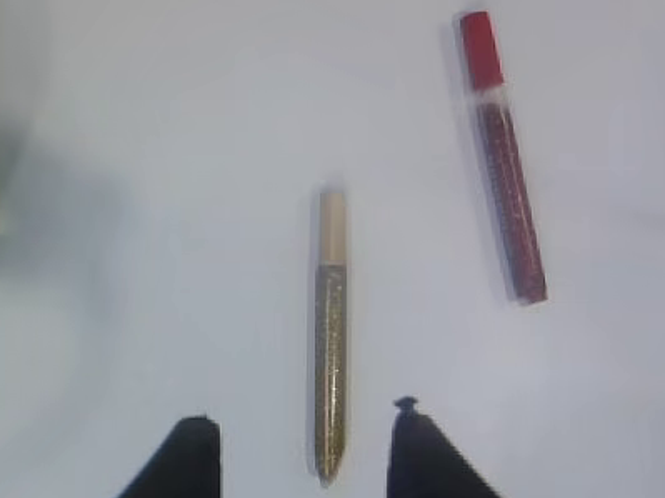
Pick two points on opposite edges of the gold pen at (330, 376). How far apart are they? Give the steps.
Real span ~ 12.7 cm
Opposite edges: (330, 192), (330, 483)
Apparent span = 483 - 192 = 291 px
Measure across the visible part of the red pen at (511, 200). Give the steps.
Real span ~ 12.9 cm
Opposite edges: (473, 14), (532, 301)
Apparent span = sqrt((532 - 473)**2 + (301 - 14)**2) = 293 px
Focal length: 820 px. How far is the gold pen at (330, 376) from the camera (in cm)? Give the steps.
Depth = focal length * real span / apparent span = 820 * 12.7 / 291 = 35.8 cm
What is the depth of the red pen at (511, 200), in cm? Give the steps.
Depth = focal length * real span / apparent span = 820 * 12.9 / 293 = 36.1 cm
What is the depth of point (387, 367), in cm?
37.2
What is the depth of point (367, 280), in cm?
37.0
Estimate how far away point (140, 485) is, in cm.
9.6
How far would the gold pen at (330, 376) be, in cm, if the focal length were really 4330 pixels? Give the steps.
Depth = focal length * real span / apparent span = 4330 * 12.7 / 291 = 189.0 cm
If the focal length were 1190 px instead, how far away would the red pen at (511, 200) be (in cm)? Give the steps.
Depth = focal length * real span / apparent span = 1190 * 12.9 / 293 = 52.4 cm
